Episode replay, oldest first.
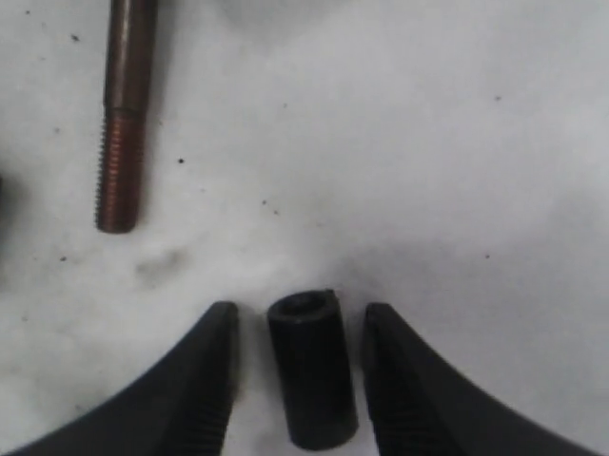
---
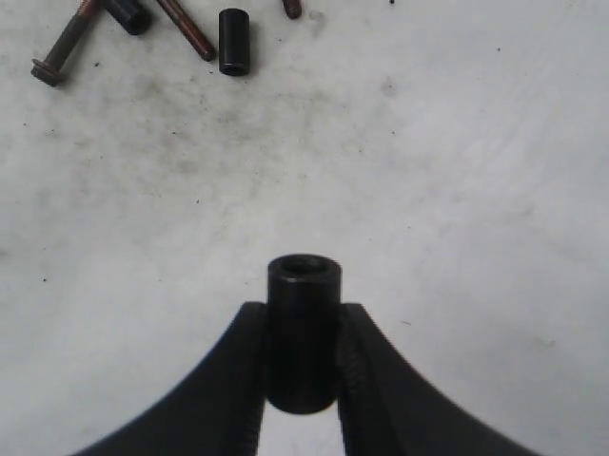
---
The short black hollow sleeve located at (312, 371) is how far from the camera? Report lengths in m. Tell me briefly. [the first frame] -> Close to 0.108 m.
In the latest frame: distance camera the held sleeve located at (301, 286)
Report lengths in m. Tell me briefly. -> Close to 0.104 m.
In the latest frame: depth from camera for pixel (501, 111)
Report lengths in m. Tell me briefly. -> It's roughly 0.254 m from the lens.
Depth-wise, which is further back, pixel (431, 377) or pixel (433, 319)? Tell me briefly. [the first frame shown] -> It would be pixel (433, 319).
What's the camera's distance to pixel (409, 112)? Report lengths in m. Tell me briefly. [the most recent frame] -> Pixel (409, 112) sits about 0.262 m away.
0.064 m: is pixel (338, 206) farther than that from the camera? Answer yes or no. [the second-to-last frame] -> Yes.
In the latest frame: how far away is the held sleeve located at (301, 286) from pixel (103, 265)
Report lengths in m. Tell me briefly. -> About 0.219 m, straight-line.
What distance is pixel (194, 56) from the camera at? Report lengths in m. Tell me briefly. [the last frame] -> It's roughly 0.289 m from the lens.
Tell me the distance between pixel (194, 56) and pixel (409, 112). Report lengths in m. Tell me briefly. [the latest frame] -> Somewhere around 0.135 m.
